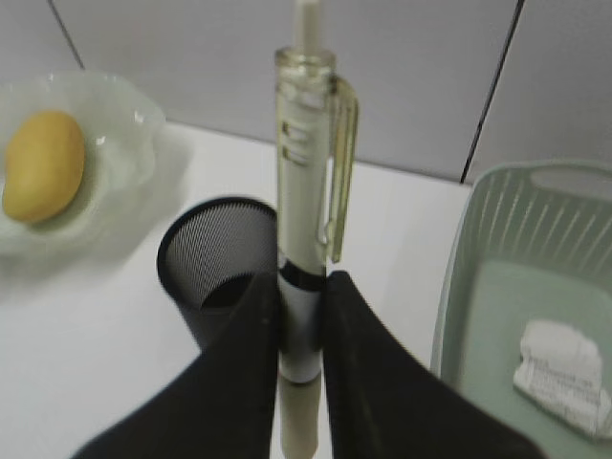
Less than 500 millimeters between the lens and point x=76, y=285?
Yes

From the camera's point of view, which is nearer: point x=362, y=356 or point x=527, y=75?
point x=362, y=356

checking depth order, the pen holder @ x=215, y=258 or point x=560, y=381 nearer the camera?
point x=560, y=381

Straight-line distance, point x=89, y=141 to the pen holder @ x=215, y=258 (millimeters)?
245

What is the distance between point x=362, y=356 and point x=271, y=186, measured point to point (millimeters)?
354

